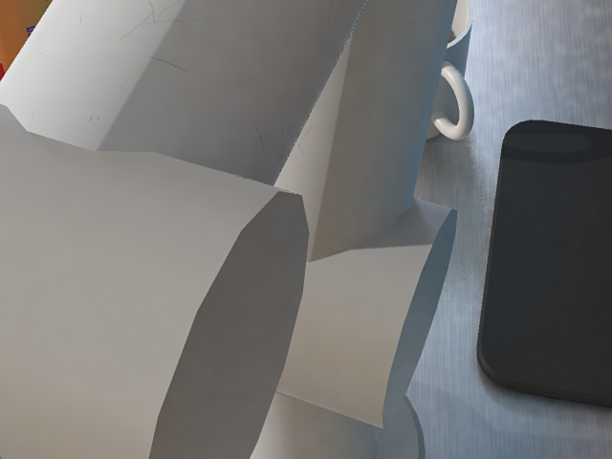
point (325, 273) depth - 47.6 centimeters
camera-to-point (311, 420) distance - 55.3 centimeters
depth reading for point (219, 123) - 29.3 centimeters
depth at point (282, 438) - 57.2 centimeters
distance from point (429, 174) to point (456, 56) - 8.5 centimeters
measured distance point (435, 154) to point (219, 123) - 55.2 centimeters
